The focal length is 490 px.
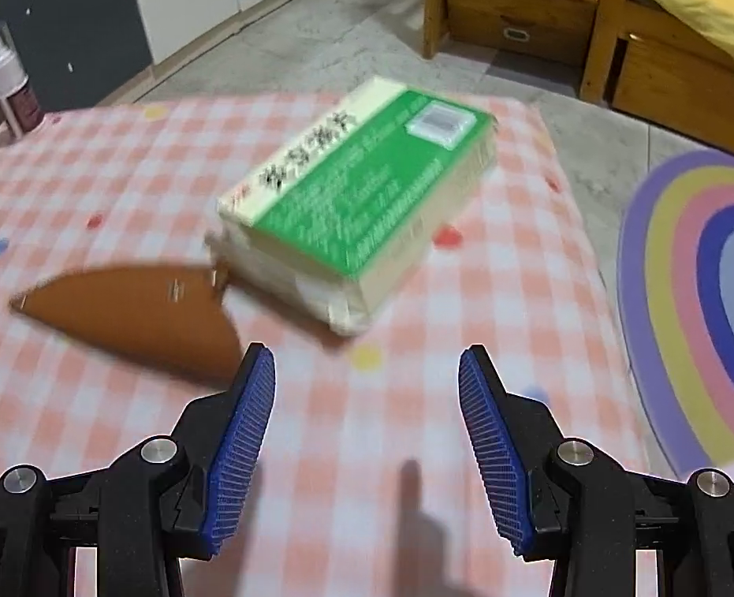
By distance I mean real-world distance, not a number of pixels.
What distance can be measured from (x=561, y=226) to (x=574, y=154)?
790mm

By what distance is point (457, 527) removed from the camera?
0.150 metres

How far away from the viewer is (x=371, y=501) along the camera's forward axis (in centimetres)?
15.7

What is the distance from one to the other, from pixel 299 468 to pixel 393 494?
34mm

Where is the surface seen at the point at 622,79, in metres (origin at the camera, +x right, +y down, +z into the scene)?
(0.604, -0.495, 0.941)

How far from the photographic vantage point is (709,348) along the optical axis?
2.081 feet

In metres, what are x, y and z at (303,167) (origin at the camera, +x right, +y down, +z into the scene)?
(-0.030, -0.061, 0.221)

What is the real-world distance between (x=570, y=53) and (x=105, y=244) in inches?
48.46

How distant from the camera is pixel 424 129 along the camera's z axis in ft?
0.774

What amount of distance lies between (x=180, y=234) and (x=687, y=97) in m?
1.140

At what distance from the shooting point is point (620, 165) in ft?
2.933

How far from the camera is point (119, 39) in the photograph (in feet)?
3.117

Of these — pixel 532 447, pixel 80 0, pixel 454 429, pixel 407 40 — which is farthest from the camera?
pixel 407 40

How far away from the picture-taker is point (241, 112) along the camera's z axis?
299mm

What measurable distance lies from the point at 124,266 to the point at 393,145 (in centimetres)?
14.3

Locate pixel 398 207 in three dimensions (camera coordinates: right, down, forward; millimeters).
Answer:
(13, -38, 204)

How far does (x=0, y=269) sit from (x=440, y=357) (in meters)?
0.243

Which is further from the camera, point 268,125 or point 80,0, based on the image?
point 80,0

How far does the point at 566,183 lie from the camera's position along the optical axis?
0.920 ft

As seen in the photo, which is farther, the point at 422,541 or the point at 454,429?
the point at 454,429

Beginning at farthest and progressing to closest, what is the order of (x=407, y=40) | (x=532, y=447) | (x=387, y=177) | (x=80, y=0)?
(x=407, y=40) → (x=80, y=0) → (x=387, y=177) → (x=532, y=447)

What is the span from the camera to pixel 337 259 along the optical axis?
0.187 metres

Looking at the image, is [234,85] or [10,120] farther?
[234,85]
